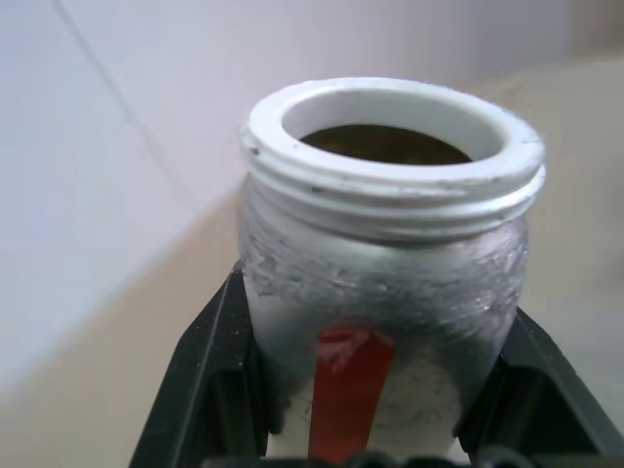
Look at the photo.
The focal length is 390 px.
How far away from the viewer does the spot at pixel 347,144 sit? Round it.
It's about 7cm away.
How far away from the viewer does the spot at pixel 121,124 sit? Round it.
It's about 57cm away.
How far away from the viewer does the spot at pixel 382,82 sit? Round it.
It's about 7cm away.
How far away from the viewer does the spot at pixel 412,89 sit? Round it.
It's about 6cm away.
